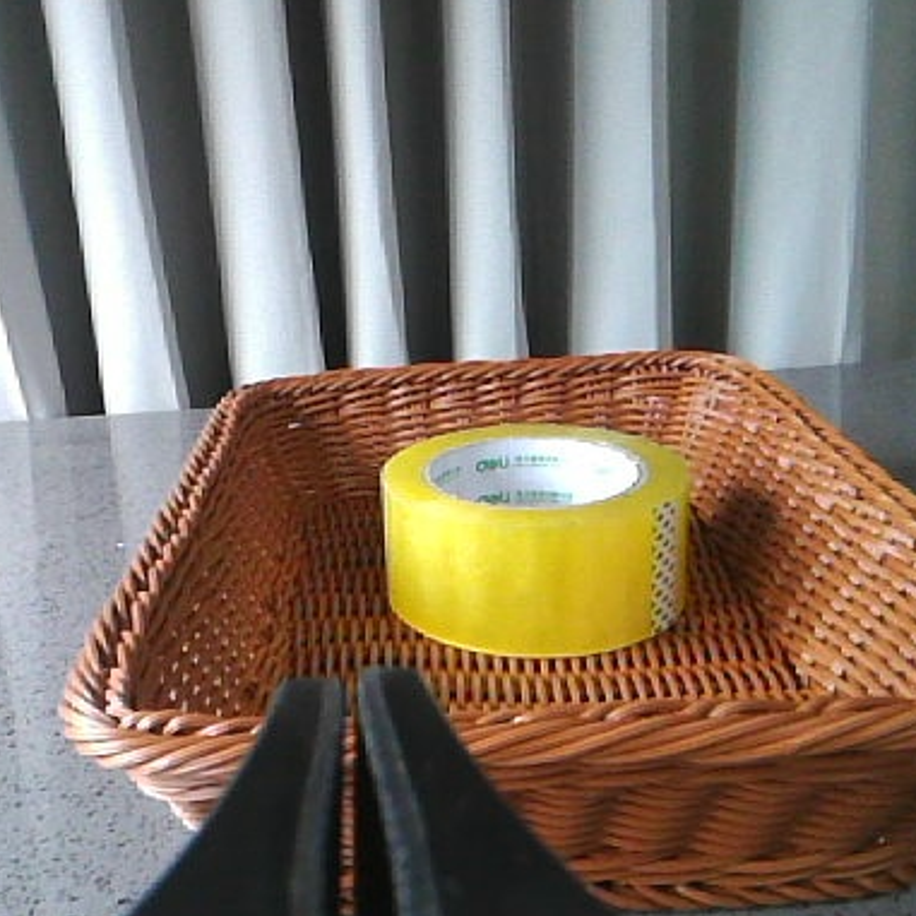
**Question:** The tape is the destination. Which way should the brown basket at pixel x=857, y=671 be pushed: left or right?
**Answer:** Left

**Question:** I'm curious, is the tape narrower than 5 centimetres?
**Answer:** No

